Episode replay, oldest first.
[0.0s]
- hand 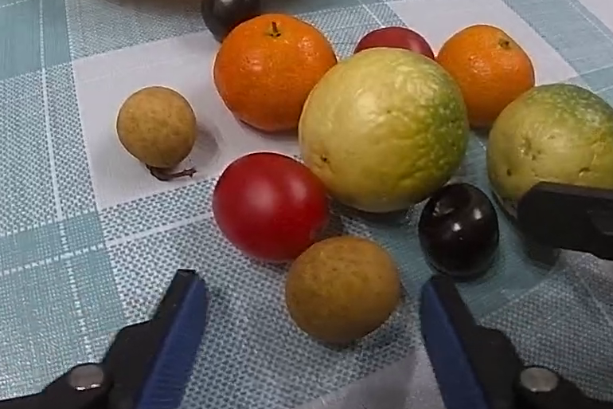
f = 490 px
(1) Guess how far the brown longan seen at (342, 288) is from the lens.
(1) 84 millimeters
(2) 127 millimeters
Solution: 2
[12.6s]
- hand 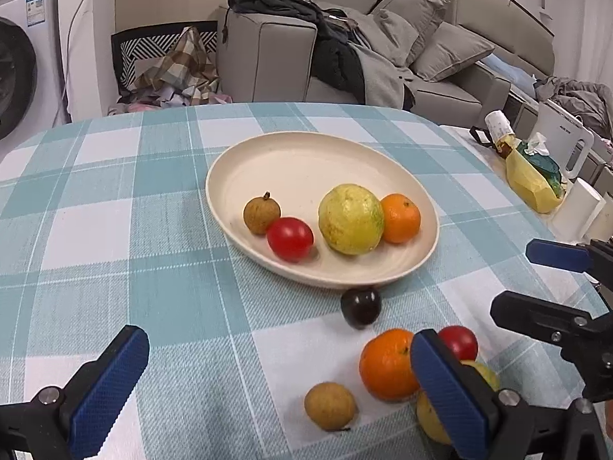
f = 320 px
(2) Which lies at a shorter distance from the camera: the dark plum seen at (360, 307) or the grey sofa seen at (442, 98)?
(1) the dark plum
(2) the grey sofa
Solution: 1
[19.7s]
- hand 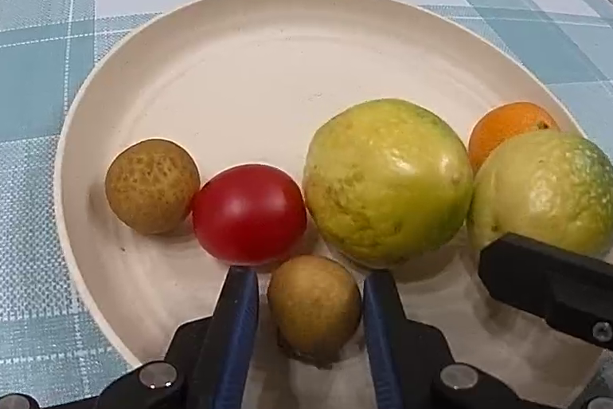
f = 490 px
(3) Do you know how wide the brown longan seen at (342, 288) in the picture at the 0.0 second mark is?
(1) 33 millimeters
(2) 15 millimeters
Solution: 1
